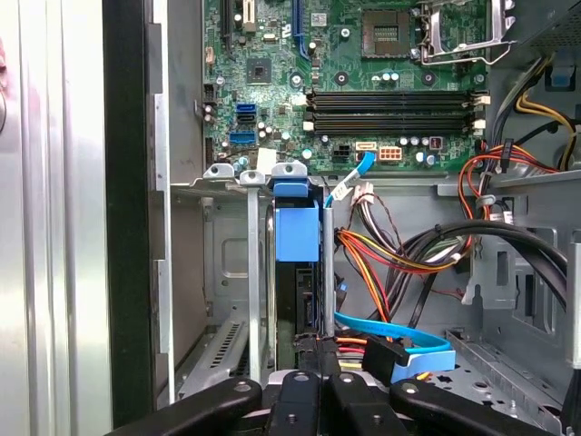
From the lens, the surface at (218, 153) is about 31.2 cm away.
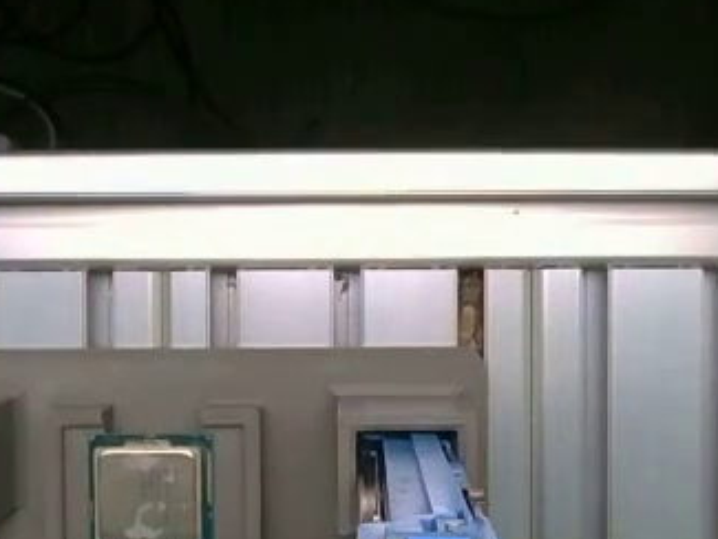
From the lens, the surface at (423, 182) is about 28.1 cm away.
